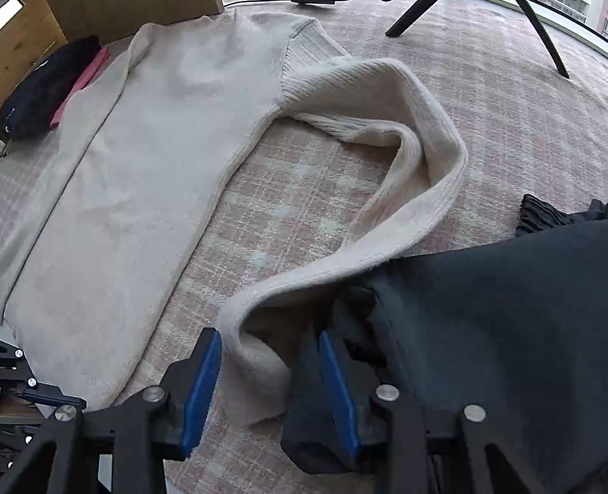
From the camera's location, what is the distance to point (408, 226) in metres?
0.164

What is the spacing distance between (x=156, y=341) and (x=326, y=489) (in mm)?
165

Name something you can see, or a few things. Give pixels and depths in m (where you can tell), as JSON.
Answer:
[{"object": "dark grey garment", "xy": [516, 313]}, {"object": "pink plaid cloth", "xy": [303, 204], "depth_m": 0.223}, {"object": "cuff", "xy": [258, 372], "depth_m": 0.150}, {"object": "cream ribbed sweater", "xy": [150, 165], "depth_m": 0.280}]

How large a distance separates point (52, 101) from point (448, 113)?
64.8 cm

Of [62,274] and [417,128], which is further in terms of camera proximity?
[62,274]

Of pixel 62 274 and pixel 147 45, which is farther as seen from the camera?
pixel 147 45

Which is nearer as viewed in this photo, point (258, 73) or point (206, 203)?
point (206, 203)

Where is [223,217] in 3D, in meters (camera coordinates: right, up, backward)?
(-0.063, 0.024, -0.233)

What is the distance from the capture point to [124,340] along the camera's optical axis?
21.0 centimetres

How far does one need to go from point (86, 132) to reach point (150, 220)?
265 millimetres

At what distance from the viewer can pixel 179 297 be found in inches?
8.46

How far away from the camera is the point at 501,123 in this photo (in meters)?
0.216

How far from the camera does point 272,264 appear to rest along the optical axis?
0.210 metres

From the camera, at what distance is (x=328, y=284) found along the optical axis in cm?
15.2

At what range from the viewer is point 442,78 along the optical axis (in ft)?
0.813

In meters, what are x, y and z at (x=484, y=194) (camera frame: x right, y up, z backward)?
(0.137, 0.040, -0.197)

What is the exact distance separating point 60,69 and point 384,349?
70.0 centimetres

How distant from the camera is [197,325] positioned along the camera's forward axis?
20.4 centimetres
